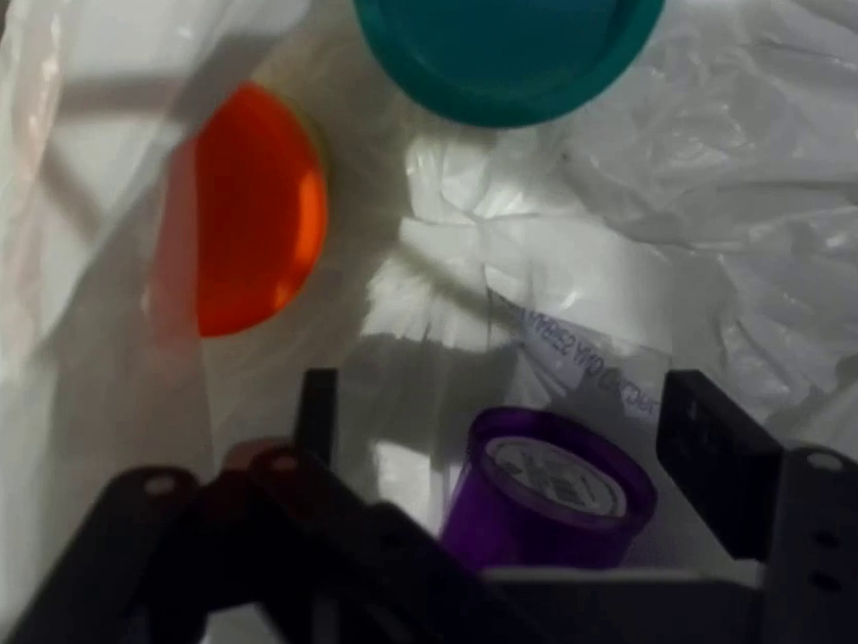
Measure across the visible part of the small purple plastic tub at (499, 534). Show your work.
True size ≈ 4.4 cm
Edges: (461, 477), (643, 529)
Size in pixels = √((643 - 461)² + (529 - 477)²) = 189 px
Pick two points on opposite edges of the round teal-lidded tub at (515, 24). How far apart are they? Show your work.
True size ≈ 4.7 cm
Edges: (361, 29), (653, 29)
Size in pixels = 653 - 361 = 292 px
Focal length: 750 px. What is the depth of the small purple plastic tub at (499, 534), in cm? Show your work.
Distance from the camera = focal length × true size / size in pixels = 750 × 4.4 / 189 = 17.5 cm
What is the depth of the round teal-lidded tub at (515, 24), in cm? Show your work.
Distance from the camera = focal length × true size / size in pixels = 750 × 4.7 / 292 = 12.1 cm
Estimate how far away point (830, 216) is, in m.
0.18
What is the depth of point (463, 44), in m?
0.13
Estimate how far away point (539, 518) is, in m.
0.17
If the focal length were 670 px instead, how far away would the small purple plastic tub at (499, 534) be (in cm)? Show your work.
Distance from the camera = focal length × true size / size in pixels = 670 × 4.4 / 189 = 15.6 cm
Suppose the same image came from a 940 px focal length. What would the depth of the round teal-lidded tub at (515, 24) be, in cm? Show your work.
Distance from the camera = focal length × true size / size in pixels = 940 × 4.7 / 292 = 15.1 cm
